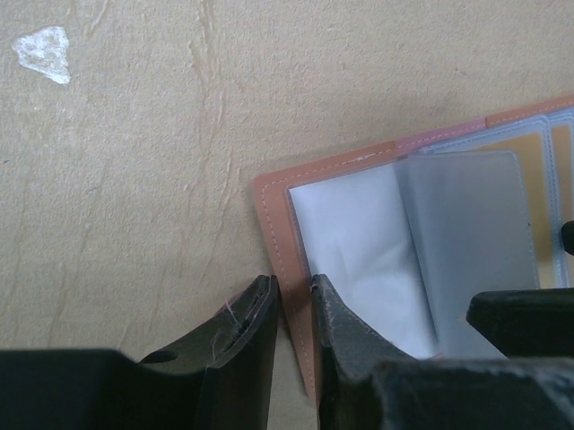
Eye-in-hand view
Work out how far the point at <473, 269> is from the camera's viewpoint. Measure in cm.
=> about 14.7 cm
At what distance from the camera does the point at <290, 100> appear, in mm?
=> about 143 mm
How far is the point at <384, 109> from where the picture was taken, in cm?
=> about 14.9 cm
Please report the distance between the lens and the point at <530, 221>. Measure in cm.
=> about 16.2 cm
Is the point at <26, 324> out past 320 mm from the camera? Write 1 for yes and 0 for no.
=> 0
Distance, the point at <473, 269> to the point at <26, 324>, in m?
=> about 0.168 m
